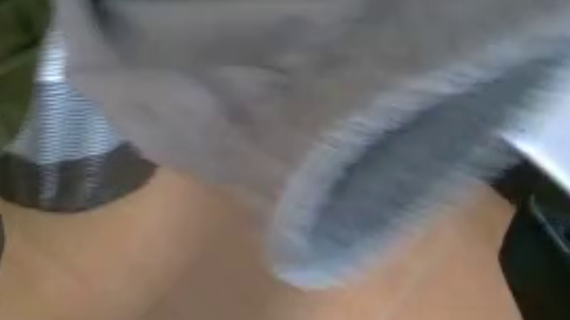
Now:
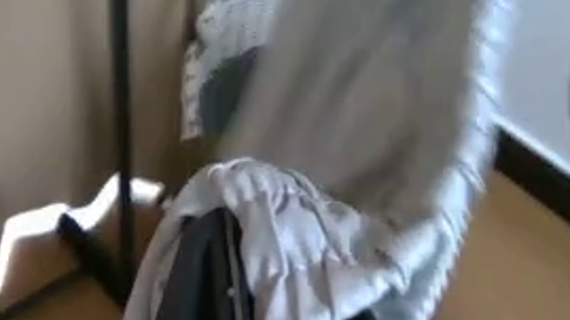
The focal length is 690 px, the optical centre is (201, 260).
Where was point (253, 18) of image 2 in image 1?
out of view
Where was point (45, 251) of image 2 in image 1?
out of view
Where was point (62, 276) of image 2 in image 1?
out of view
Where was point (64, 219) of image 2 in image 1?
out of view
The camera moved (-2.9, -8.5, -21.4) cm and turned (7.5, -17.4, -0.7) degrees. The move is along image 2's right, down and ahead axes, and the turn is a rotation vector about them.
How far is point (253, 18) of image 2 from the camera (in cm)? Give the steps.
Same point in image 1: out of view, so can't triangulate
Depth by eye ≈ 102.9 cm
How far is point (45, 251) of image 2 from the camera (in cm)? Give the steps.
Same point in image 1: out of view, so can't triangulate
Depth by eye ≈ 120.4 cm
